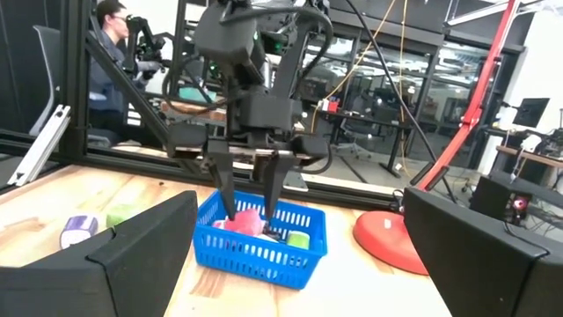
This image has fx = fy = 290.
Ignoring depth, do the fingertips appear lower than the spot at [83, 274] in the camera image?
No.
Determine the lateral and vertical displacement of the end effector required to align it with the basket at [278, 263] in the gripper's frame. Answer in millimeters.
You'd move 12 millimeters left and 158 millimeters down.
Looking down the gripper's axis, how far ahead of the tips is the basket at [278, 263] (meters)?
Approx. 0.148 meters.
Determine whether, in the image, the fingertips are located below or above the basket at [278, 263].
The fingertips appear above the basket at [278, 263] in the image.
